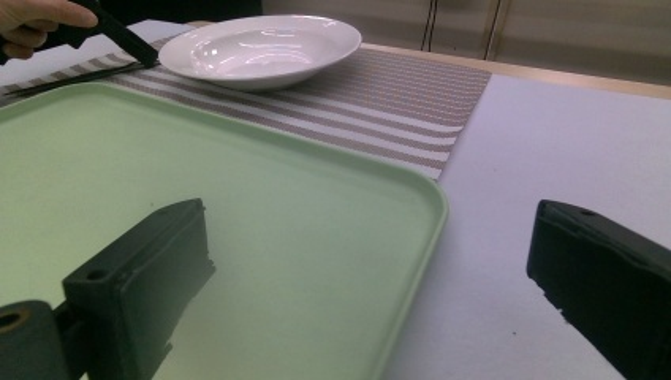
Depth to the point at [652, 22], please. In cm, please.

About 112.3cm

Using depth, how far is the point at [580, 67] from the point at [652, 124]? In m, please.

About 1.244m

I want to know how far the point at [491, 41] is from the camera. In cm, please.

About 135.3cm

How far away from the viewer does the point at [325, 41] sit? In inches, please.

About 15.8in

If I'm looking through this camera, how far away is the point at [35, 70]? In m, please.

About 0.403m

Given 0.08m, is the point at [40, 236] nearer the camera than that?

No

